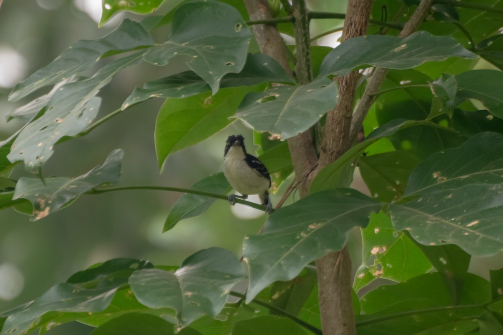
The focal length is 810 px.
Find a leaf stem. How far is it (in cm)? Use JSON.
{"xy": [176, 189], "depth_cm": 93.1}
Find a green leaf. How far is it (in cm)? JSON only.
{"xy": [198, 85], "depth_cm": 82.8}
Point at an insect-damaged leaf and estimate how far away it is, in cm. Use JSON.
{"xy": [390, 52], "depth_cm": 81.6}
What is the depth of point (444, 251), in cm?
95.6
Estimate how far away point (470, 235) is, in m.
0.708
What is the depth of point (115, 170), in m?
0.906
